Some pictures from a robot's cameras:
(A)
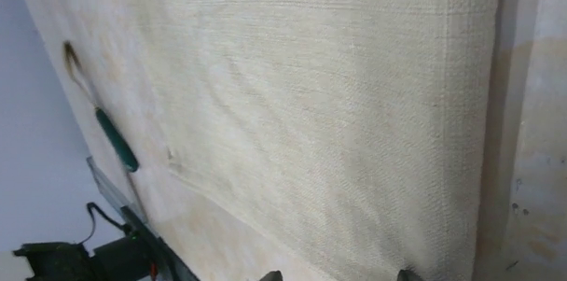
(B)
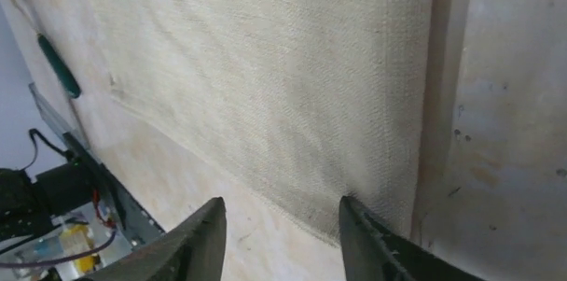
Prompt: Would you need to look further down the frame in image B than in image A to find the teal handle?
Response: no

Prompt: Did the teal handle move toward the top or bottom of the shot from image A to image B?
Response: top

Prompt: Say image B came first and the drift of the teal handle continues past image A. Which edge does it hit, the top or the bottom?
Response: the bottom

